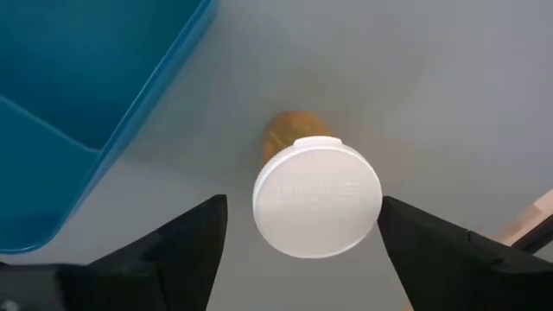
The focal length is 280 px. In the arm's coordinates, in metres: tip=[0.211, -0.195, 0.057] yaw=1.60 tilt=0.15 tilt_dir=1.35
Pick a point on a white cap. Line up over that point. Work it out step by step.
White cap: pixel (318, 194)
Where the gripper would land: (304, 207)
Offset right in the image ≈ 0.001 m
Offset up in the image ≈ 0.013 m
Image right, in the arm's axes = (cos(yaw), sin(yaw)) = (cos(1.60), sin(1.60)) = (-0.029, 1.000)
Image up, in the arm's axes = (-sin(yaw), cos(yaw)) = (-1.000, -0.029)
Move = offset right · image right + offset up · image up = 0.001 · (-0.029, 1.000) + 0.013 · (-1.000, -0.029) = (-0.013, 0.001) m
Goal = tip + move = (0.211, -0.195) + (-0.013, 0.001) = (0.198, -0.194) m
Distance to move = √((-0.013)² + 0.001²) = 0.013 m
Already lined up (within 0.02 m)? 0.013 < 0.02, so yes
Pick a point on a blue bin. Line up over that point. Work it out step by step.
Blue bin: pixel (79, 112)
Where the gripper would land: (304, 207)
Offset right in the image ≈ -0.105 m
Offset up in the image ≈ 0.027 m
Image right, in the arm's axes = (cos(yaw), sin(yaw)) = (cos(1.60), sin(1.60)) = (-0.029, 1.000)
Image up, in the arm's axes = (-sin(yaw), cos(yaw)) = (-1.000, -0.029)
Move = offset right · image right + offset up · image up = -0.105 · (-0.029, 1.000) + 0.027 · (-1.000, -0.029) = (-0.024, -0.106) m
Goal = tip + move = (0.211, -0.195) + (-0.024, -0.106) = (0.187, -0.301) m
Distance to move = √((-0.024)² + (-0.106)²) = 0.109 m
Already lined up (within 0.02 m)? 0.109 ≥ 0.02, so no
